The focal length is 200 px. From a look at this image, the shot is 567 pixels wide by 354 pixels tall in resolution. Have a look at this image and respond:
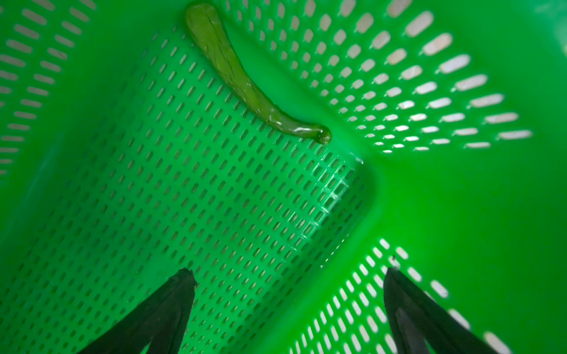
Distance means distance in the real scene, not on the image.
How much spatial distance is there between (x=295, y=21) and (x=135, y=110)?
110 millimetres

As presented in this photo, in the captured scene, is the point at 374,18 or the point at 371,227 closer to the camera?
the point at 374,18

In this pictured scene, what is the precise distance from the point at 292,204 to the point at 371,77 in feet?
0.294

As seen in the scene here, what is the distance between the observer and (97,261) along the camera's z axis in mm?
142

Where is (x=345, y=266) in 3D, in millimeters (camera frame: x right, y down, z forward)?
(46, 72, 155)

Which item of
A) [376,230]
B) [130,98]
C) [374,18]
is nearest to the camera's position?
[374,18]

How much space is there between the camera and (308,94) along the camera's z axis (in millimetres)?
130

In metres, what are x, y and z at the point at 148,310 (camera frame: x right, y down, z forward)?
(-0.047, 0.045, 0.068)

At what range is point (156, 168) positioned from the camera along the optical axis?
134 millimetres

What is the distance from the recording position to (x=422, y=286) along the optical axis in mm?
114

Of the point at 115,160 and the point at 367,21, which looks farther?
the point at 115,160

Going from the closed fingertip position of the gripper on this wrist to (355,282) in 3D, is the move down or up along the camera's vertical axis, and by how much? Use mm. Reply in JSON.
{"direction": "down", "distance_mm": 29}

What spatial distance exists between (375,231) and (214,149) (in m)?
0.129

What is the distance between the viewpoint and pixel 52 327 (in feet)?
0.485

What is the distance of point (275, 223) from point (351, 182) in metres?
0.062

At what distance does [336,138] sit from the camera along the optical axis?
0.139 m

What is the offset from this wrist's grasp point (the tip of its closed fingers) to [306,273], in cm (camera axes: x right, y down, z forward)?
(1.6, 2.7, 6.2)

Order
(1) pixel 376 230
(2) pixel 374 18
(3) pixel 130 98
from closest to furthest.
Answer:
(2) pixel 374 18 → (3) pixel 130 98 → (1) pixel 376 230

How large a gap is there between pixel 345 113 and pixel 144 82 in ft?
0.417

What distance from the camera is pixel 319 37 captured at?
0.096m

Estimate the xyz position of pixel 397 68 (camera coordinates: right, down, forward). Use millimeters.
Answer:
(48, -40, 85)

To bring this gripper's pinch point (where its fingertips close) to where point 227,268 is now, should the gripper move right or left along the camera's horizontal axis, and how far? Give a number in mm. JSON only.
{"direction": "left", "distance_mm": 44}

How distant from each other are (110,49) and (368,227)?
0.198 metres

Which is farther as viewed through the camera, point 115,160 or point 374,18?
point 115,160

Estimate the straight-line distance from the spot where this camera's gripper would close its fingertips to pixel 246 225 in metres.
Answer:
0.060

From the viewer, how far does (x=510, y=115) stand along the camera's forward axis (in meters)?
0.070

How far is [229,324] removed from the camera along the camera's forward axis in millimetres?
159
